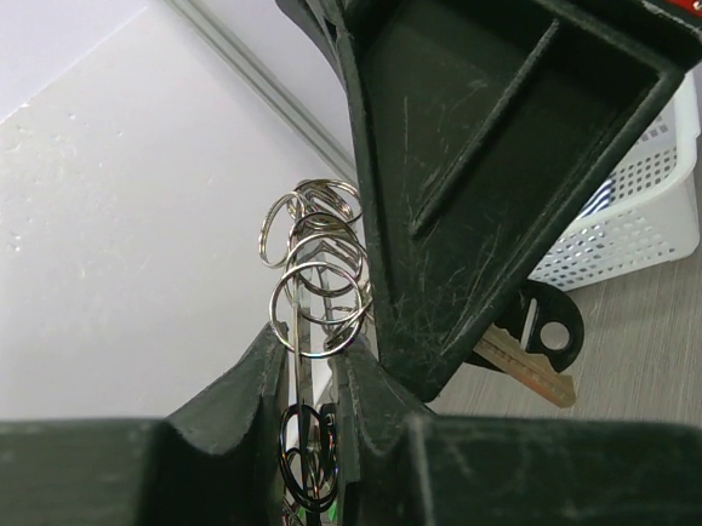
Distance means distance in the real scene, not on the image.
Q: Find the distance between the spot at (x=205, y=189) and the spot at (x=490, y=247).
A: approximately 72 cm
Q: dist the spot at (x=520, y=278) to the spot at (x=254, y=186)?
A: approximately 76 cm
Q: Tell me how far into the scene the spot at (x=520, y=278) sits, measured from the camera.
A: approximately 11 cm
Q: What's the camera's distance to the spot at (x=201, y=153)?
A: approximately 79 cm
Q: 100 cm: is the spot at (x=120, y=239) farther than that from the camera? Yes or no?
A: no
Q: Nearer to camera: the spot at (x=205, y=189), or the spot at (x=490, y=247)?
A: the spot at (x=490, y=247)
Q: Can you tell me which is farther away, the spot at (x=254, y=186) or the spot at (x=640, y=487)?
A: the spot at (x=254, y=186)
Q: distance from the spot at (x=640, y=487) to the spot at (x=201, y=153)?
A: approximately 81 cm
